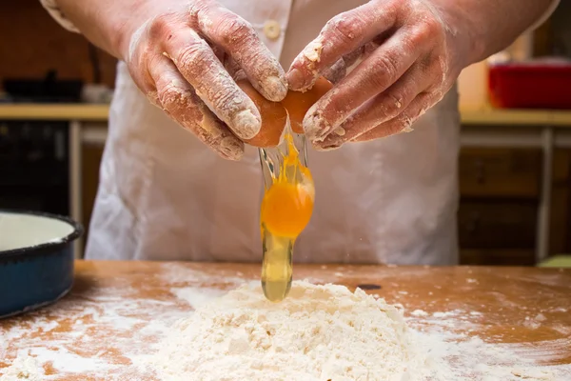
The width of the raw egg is 4.5cm.
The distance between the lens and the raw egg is 60.3cm.
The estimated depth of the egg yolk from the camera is 63.6cm.
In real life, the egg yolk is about 6.6cm long.
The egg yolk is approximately 3.1cm in width.
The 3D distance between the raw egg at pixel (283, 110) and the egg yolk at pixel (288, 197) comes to 6.2cm.
